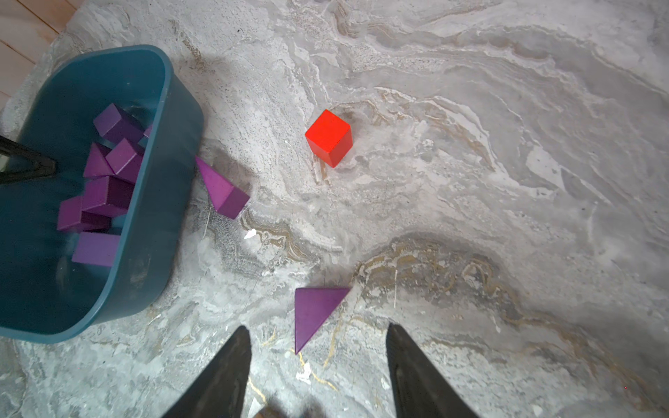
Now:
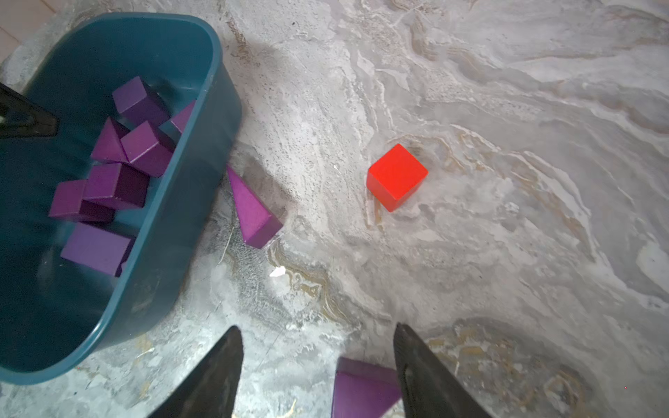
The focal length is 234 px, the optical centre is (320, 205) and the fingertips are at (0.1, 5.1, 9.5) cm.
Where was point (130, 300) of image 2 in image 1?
[127, 274]
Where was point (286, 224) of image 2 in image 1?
[252, 195]
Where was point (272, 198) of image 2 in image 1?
[238, 177]
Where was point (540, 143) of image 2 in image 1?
[446, 87]
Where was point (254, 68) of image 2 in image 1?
[210, 75]
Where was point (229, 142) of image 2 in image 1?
[194, 140]
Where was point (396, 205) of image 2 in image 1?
[337, 161]
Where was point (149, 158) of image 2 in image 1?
[131, 168]
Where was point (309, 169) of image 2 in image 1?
[265, 148]
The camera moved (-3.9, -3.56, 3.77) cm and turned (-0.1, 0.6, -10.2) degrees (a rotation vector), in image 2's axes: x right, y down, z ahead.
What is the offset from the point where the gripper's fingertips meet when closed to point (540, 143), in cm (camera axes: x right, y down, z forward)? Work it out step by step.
Match in image 1: (446, 87)
Lens distortion: small
With the camera's turn undone = (446, 87) rotated by (0.1, -0.6, 10.2) degrees = (462, 111)
Shift in x = 462 - 540 = -78 px
Pixels from centre = 462 - 320 = 142 px
Depth = (focal length * move right - pixels from centre * move ahead) / shift = (234 * (-3.9) - 142 * 3.77) / (-78) = (-912.6 - 535.34) / (-78) = -1447.94 / (-78) = 18.6 cm
Right of the camera ~ 17.6 cm
Down from the camera ~ -4.6 cm
From the fingertips = (right, down, depth) - fingertips = (17.6, -4.6, 18.6) - (0.1, 5.1, 9.5) = (17.5, -9.7, 9.1) cm
Between the fingers? no
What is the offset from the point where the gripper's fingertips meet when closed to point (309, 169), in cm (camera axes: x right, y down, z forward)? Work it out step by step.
Match in image 1: (265, 148)
Lens distortion: small
With the camera's turn undone = (265, 148) rotated by (0.1, -0.6, 10.2) degrees = (273, 138)
Shift in x = 273 - 309 = -36 px
Pixels from centre = 273 - 320 = -47 px
Depth = (focal length * move right - pixels from centre * move ahead) / shift = (234 * (-3.9) - (-47) * 3.77) / (-36) = (-912.6 - (-177.19)) / (-36) = -735.41 / (-36) = 20.4 cm
Right of the camera ~ -1.0 cm
Down from the camera ~ -2.9 cm
From the fingertips = (right, down, depth) - fingertips = (-1.0, -2.9, 20.4) - (0.1, 5.1, 9.5) = (-1.1, -8.0, 10.9) cm
Between the fingers? no
